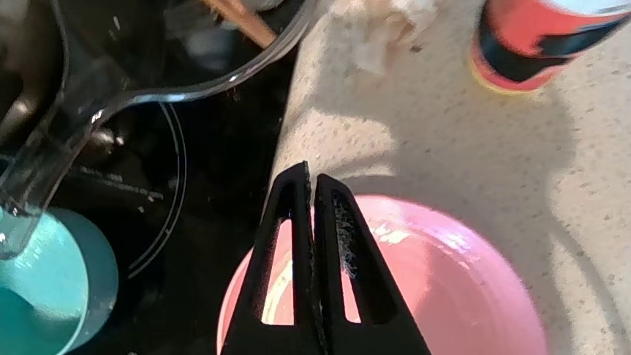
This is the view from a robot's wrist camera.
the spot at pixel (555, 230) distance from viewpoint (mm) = 310
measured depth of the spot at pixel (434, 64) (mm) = 324
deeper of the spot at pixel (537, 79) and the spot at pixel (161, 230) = spot at pixel (161, 230)
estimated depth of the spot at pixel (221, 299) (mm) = 330
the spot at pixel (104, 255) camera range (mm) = 327
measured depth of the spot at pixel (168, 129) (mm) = 344
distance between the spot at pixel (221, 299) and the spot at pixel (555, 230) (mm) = 220
